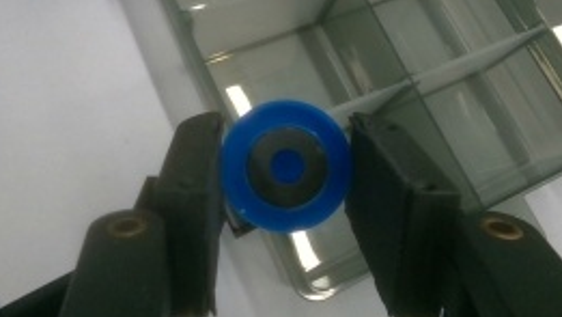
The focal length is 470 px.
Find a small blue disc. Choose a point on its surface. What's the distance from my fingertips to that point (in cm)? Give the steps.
Where the fingertips would meet: at (279, 146), depth ≈ 11.2 cm
Small blue disc: at (278, 115), depth ≈ 9.0 cm
Ahead = object depth − fingertip depth = 9.0 − 11.2 = -2.2 cm
Right of the fingertips ≈ -0.2 cm
Down from the fingertips ≈ -0.7 cm
Distance = √(ahead² + right² + down²) = √((-2.2)² + (-0.2)² + (-0.7)²) = 2.3 cm
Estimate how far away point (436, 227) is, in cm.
6.8
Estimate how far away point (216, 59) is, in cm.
19.8
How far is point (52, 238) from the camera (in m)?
0.168
